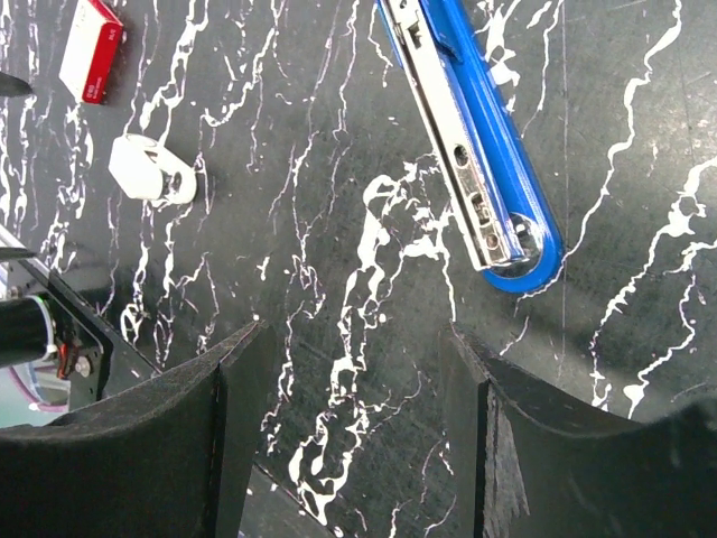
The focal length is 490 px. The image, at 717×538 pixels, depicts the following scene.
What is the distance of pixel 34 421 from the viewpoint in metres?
0.55

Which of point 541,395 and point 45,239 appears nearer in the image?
point 541,395

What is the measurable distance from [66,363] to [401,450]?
1.238ft

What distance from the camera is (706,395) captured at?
0.578 feet

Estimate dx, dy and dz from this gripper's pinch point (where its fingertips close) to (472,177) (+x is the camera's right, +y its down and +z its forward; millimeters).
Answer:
(47, -56, 44)

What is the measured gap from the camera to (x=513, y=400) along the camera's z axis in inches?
3.23

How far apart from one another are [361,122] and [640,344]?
0.551 ft

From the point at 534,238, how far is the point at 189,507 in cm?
16.7

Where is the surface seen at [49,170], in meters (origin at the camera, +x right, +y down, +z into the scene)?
(-0.290, -0.092, 0.467)

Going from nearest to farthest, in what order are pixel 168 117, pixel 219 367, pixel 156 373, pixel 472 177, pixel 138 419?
pixel 138 419 < pixel 219 367 < pixel 472 177 < pixel 168 117 < pixel 156 373

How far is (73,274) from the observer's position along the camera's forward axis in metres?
0.46

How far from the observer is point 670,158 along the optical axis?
17.6cm

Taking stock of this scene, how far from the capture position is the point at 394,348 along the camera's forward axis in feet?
0.85

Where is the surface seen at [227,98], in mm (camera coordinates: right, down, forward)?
(-83, -109, 313)

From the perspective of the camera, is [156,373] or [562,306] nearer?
[562,306]

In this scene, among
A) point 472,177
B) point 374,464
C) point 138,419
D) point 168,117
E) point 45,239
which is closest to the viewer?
point 138,419

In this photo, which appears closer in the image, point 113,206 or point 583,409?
point 583,409

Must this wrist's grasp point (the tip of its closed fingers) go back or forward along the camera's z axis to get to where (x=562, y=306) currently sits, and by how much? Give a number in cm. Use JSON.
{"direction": "forward", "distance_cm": 5.5}

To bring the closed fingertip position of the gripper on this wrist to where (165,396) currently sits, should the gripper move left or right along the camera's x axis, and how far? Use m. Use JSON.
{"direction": "left", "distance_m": 0.033}

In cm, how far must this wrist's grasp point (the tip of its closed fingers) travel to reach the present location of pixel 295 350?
16.0

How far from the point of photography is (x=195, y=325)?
1.176 ft

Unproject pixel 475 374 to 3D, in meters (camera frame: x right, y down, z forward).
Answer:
(0.024, 0.021, 0.097)

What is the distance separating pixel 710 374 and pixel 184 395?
186mm

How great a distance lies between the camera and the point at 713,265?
17.1 centimetres

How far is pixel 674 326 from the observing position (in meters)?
0.18

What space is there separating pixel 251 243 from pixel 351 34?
138 mm

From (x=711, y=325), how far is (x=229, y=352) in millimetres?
172
